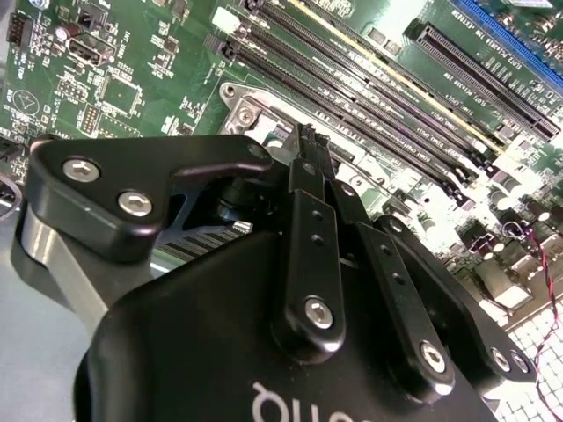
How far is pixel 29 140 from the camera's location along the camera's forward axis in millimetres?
186

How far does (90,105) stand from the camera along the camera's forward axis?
175 mm

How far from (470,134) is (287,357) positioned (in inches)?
6.50

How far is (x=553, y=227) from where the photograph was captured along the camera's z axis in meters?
0.20

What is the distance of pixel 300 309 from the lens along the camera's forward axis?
67 mm

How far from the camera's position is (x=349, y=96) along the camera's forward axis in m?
0.17

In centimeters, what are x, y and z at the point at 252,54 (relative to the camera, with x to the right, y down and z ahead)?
(-1.2, -7.1, 15.8)

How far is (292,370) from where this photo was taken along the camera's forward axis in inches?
2.50

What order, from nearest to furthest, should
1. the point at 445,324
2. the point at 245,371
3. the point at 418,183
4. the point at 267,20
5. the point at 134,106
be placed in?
1. the point at 245,371
2. the point at 445,324
3. the point at 267,20
4. the point at 134,106
5. the point at 418,183

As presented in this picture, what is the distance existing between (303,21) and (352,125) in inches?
2.14

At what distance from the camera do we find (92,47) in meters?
0.15

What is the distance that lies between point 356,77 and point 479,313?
0.375 ft

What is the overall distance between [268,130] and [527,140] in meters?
0.14

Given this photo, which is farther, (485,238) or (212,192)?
(485,238)

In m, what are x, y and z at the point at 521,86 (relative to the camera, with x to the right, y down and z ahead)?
(0.118, -0.060, 0.168)

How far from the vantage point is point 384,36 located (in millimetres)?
156

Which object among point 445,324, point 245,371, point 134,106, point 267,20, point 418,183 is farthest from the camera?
point 418,183

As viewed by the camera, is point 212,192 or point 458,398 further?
point 212,192

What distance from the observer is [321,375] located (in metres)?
0.07

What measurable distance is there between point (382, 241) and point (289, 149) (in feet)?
0.23

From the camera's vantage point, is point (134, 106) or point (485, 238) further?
point (485, 238)

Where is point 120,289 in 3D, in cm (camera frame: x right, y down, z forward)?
(-3.2, 1.6, 7.0)

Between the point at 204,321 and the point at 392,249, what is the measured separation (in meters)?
0.06
